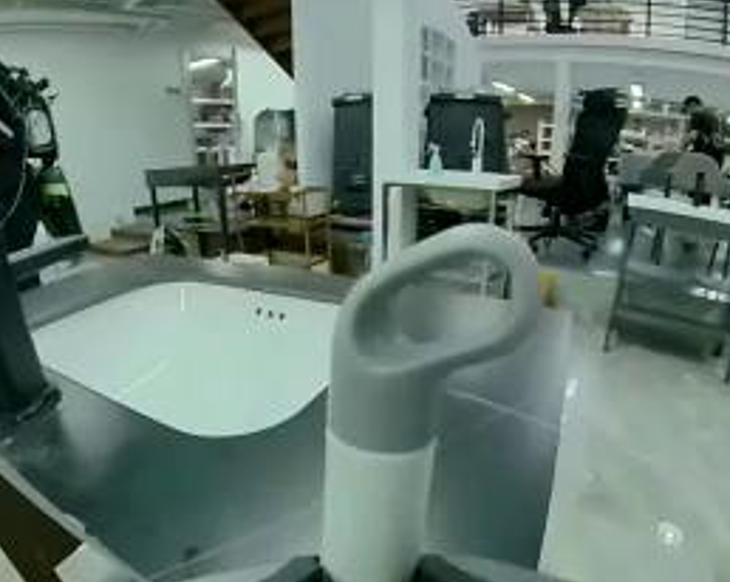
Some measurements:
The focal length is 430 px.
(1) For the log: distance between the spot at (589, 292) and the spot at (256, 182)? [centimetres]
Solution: Roughly 230 cm.
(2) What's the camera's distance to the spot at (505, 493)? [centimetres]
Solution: Its depth is about 23 cm.
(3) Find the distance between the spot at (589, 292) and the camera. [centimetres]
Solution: 238 cm.
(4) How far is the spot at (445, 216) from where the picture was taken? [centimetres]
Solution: 285 cm.
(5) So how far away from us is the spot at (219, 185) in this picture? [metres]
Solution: 2.91 m or so.
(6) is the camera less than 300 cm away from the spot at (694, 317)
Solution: yes
